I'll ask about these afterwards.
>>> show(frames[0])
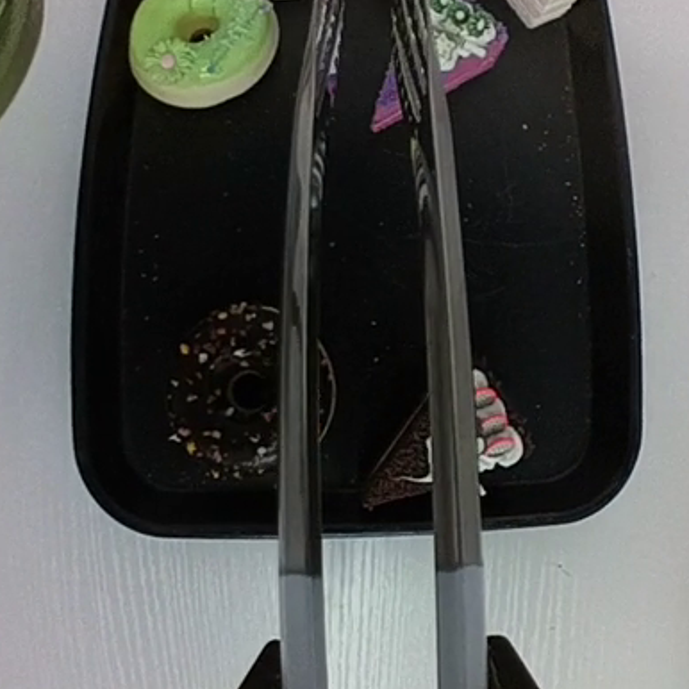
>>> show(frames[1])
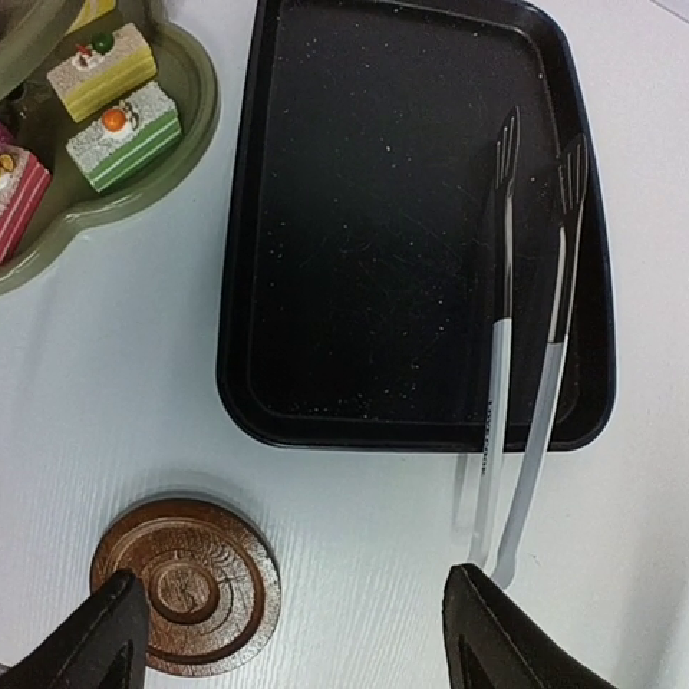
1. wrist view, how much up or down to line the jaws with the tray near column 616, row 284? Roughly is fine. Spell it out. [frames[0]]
up by one millimetre
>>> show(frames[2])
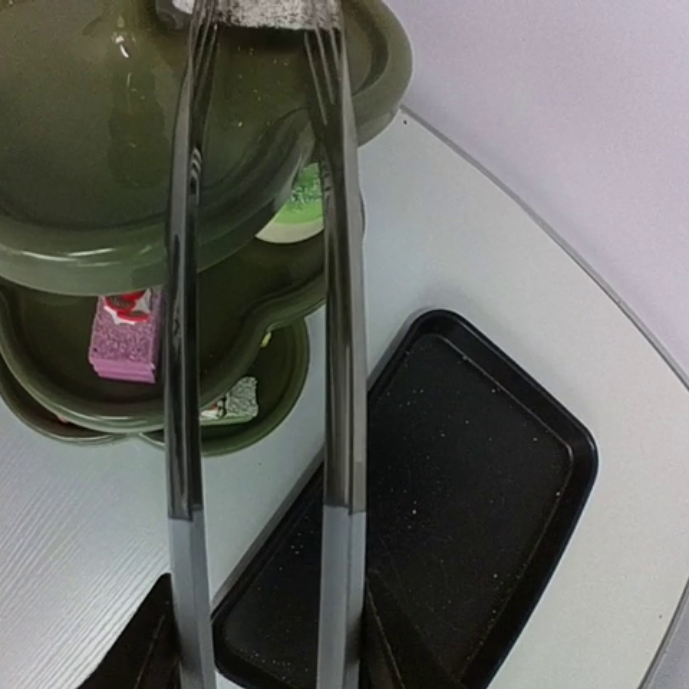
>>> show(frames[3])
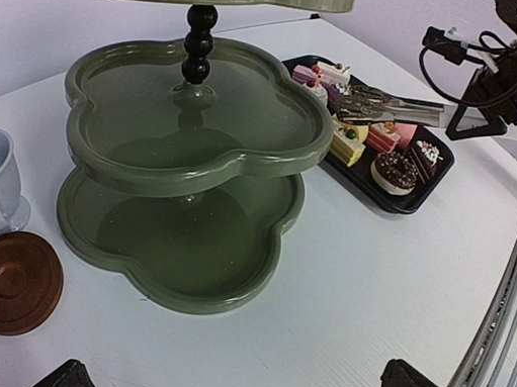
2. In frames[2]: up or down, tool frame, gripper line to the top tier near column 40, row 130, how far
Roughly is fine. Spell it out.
up by ninety millimetres
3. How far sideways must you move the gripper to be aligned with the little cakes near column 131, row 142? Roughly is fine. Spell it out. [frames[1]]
left by ninety-one millimetres
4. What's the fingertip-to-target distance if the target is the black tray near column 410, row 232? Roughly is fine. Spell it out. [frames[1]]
two hundred forty-two millimetres
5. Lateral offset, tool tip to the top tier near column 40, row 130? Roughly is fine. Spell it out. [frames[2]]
left by seventy-two millimetres
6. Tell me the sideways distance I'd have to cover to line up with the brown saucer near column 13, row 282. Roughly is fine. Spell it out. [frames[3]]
left by two hundred eighteen millimetres
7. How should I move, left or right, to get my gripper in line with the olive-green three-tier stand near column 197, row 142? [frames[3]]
left
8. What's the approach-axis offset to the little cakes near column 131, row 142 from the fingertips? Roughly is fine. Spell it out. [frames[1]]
two hundred sixteen millimetres
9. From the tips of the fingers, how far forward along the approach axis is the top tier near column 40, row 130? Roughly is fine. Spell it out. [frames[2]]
ninety-one millimetres
